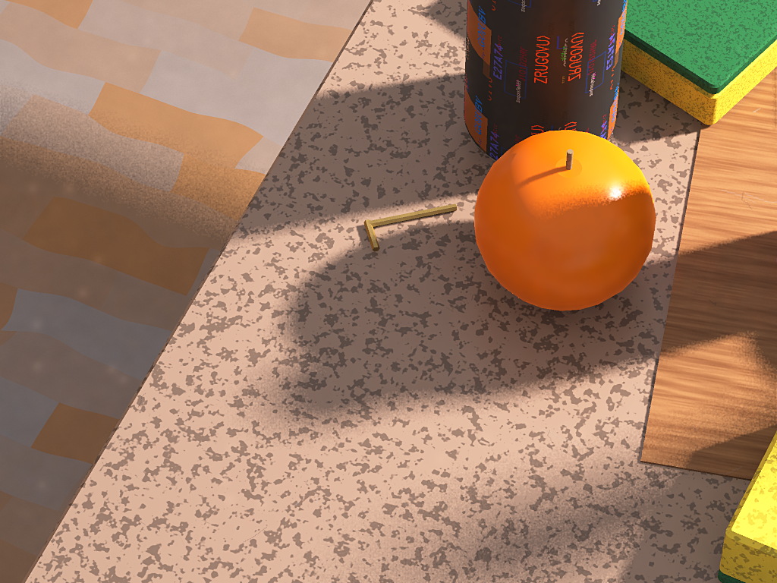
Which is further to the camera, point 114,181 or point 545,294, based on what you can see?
point 114,181

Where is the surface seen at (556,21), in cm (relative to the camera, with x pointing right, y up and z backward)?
(6.7, 10.8, -116.7)

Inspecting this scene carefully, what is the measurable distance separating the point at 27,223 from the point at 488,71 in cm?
101.2

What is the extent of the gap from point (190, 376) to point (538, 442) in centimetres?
14.4

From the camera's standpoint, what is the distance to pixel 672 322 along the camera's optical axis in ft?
3.94

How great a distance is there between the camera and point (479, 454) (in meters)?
1.16

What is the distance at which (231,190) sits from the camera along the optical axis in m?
2.19

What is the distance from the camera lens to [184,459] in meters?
1.16

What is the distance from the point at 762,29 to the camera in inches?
49.64

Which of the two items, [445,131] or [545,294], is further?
[445,131]

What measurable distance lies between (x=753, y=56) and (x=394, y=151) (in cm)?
16.0

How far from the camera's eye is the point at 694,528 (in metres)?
1.14

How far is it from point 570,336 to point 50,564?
0.766 feet

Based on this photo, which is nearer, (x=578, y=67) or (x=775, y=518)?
(x=775, y=518)

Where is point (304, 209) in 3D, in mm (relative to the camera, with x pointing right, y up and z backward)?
(-36, 35, -1238)

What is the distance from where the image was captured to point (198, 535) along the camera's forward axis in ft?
3.75

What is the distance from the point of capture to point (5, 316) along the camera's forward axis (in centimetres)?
211.8

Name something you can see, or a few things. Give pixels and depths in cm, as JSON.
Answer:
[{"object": "hex key", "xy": [402, 219], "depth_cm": 123.3}]
